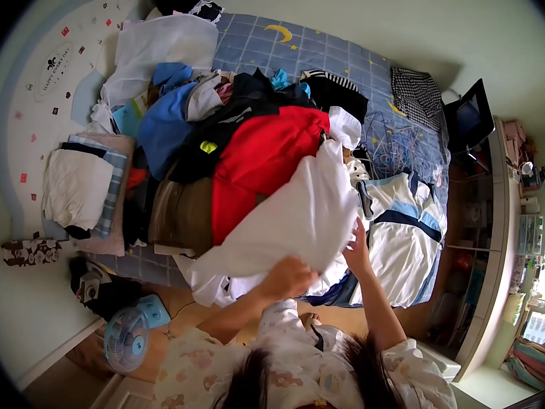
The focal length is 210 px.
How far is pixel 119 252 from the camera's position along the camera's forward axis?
0.708m

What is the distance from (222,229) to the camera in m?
0.576

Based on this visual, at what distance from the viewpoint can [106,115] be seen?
2.189 feet

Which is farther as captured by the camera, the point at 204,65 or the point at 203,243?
the point at 204,65

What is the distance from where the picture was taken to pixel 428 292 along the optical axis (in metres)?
0.967

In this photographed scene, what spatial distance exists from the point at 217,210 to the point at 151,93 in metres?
0.648

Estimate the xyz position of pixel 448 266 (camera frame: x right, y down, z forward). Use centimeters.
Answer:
(188.3, 66.8, 159.2)

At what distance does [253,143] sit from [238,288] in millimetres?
501

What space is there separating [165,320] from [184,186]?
1.135 metres

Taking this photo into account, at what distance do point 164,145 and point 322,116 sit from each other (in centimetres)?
62.8

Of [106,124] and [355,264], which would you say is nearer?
[355,264]

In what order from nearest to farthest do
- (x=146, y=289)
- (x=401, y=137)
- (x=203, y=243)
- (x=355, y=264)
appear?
(x=355, y=264)
(x=203, y=243)
(x=401, y=137)
(x=146, y=289)

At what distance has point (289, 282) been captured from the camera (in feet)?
1.338

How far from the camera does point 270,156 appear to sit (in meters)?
0.590

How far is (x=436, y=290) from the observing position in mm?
1624

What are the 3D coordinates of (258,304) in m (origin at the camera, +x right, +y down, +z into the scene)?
(-0.032, 0.224, 0.431)

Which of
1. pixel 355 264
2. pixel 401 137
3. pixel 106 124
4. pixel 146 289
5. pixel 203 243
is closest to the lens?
pixel 355 264

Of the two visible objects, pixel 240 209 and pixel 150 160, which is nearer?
pixel 240 209

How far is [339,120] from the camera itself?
2.848 feet

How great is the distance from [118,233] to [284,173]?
0.718 meters

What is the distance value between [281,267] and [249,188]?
0.251 metres

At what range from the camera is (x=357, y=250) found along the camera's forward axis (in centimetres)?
47.2

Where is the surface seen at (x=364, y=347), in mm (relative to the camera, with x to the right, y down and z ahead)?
(110, 175, 193)
